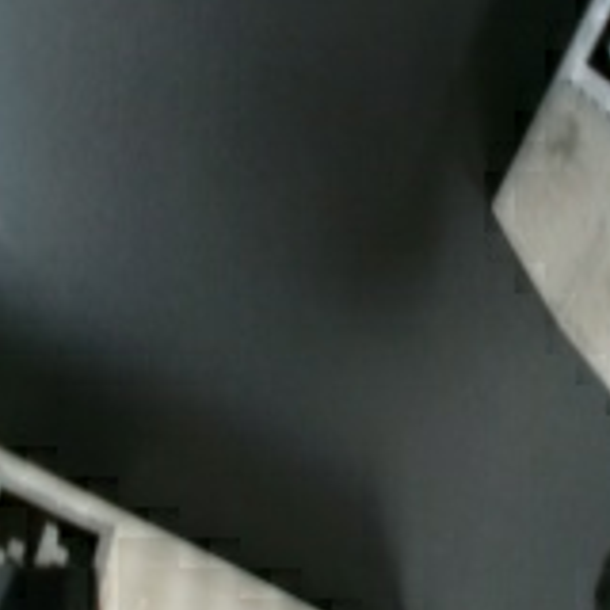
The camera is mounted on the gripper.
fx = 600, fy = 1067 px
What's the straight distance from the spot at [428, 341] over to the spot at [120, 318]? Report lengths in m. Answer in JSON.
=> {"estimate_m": 0.062}
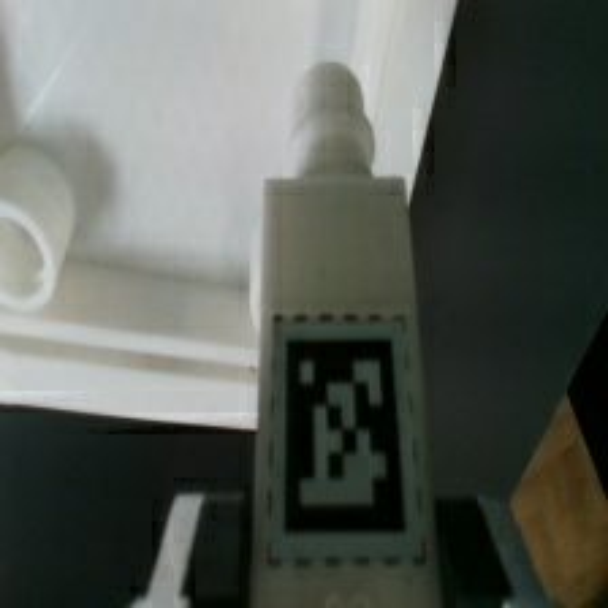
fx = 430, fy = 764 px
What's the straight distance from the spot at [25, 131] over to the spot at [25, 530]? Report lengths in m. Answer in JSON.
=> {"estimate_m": 0.185}
